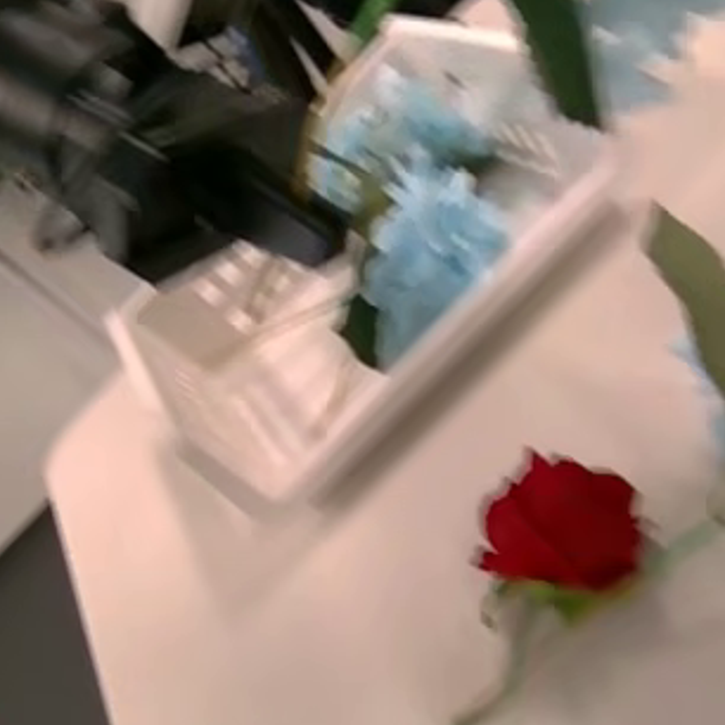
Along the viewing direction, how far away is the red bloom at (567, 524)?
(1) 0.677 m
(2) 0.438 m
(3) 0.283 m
(2)

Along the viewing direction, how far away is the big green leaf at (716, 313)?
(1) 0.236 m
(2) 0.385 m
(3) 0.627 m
(2)

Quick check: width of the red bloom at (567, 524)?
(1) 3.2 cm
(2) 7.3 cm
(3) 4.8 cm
(2)

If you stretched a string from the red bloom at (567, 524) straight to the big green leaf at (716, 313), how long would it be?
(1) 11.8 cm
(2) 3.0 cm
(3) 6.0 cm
(1)

